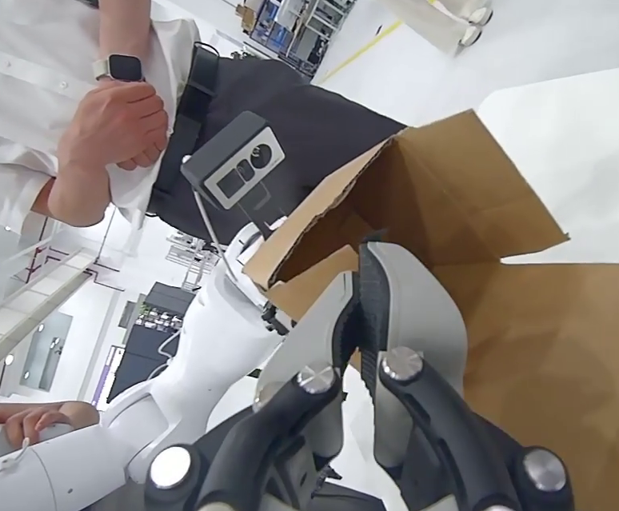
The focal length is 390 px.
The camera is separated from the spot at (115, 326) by 17.1 feet.
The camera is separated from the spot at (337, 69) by 13.9 feet.
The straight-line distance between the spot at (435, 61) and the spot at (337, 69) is 7.4 feet.
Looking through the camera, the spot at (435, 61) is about 7.2 feet away.
